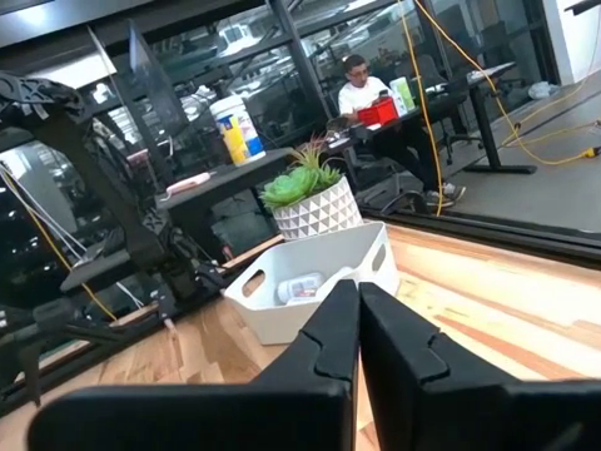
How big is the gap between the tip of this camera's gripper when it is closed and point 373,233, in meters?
0.439

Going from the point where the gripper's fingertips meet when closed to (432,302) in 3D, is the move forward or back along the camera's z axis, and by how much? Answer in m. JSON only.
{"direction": "forward", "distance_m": 0.353}

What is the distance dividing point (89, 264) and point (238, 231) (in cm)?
218.6

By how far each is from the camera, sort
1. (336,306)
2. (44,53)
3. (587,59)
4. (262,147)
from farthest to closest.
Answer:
1. (587,59)
2. (44,53)
3. (262,147)
4. (336,306)

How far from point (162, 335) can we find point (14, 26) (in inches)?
107.93

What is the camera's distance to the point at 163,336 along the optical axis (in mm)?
707

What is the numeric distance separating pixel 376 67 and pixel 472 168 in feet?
4.240

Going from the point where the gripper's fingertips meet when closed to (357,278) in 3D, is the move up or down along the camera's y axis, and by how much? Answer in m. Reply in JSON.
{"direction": "down", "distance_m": 0.040}

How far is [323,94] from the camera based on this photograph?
3549 millimetres

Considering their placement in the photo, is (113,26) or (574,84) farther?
(574,84)

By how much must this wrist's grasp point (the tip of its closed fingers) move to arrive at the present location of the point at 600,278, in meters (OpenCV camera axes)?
(0.275, 0.033, 0.268)

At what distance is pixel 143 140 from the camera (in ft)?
9.974

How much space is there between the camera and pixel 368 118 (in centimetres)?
281.7

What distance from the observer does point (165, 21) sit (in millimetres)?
3018

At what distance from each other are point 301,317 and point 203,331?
250 millimetres

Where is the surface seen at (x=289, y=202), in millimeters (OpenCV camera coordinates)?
(-16, -36, 634)

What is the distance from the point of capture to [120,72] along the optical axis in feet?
9.663

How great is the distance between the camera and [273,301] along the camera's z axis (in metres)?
0.601

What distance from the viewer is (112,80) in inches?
113.39

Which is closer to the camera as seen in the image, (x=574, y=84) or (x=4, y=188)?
(x=4, y=188)

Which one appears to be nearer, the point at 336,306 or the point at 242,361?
the point at 336,306

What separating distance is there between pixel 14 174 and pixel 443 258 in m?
3.353

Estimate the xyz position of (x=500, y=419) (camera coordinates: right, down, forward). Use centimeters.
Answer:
(1.9, 1.8, 3.7)

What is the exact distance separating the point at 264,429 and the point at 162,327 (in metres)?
0.768

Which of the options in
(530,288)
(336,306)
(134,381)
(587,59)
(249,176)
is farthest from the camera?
(587,59)

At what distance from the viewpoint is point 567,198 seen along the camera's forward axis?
260.0cm

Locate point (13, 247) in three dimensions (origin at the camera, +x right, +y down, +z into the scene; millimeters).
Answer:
(-2090, 161, 3055)
